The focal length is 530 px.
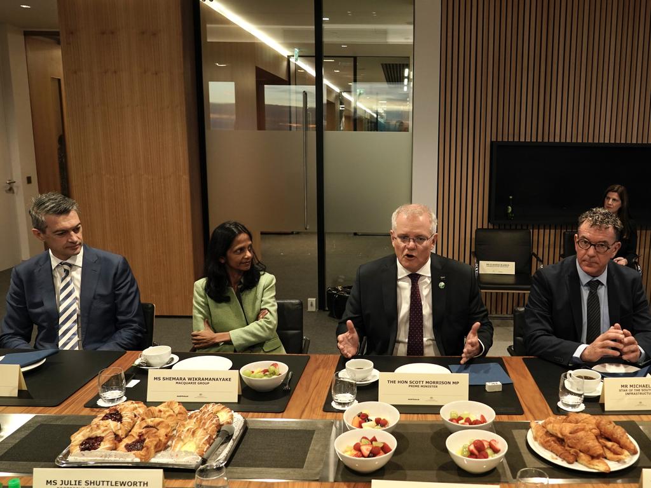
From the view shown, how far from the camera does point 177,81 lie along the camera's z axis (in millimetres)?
5066

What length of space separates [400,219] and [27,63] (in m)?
7.19

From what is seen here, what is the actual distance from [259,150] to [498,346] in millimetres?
3069

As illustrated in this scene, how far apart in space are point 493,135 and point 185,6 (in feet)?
10.7

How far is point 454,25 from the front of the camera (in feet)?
16.8

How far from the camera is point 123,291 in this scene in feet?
9.48

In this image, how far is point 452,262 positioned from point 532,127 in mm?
3195

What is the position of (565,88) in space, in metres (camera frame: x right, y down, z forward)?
(2.35, -1.53, 5.20)

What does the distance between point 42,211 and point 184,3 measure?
3.17m

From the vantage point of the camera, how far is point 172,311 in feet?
18.2

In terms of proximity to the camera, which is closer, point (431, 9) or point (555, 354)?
point (555, 354)

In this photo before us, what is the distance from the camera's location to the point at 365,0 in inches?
207

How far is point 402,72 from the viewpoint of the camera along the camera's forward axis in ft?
17.7

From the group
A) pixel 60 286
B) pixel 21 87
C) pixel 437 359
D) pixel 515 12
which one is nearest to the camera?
pixel 437 359

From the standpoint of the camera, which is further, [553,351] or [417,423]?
[553,351]

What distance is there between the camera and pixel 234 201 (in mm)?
5730

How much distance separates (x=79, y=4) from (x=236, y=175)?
84.8 inches

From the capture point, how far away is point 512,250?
17.4 feet

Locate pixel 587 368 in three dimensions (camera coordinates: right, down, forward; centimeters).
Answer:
(106, 50, 215)

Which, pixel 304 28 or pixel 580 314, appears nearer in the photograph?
pixel 580 314

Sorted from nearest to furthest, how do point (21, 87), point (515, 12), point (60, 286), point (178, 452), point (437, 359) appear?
point (178, 452)
point (437, 359)
point (60, 286)
point (515, 12)
point (21, 87)

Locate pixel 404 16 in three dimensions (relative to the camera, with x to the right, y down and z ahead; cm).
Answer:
(79, -228, 532)

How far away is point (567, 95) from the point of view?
5.21 metres
